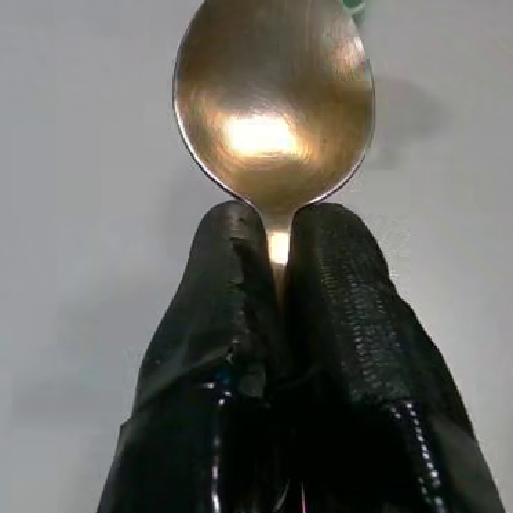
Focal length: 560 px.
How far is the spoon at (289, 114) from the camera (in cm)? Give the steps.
Actual size ≈ 4.4 cm
Endpoints: (202, 168), (369, 67)
Size in the image = √((369 - 202)² + (168 - 67)²) = 195 px
Distance from the camera = focal length · actual size / size in the image = 560 · 4.4 / 195 = 12.6 cm
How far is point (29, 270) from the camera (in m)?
0.274
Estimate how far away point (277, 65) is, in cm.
12.2
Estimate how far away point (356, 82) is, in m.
0.124
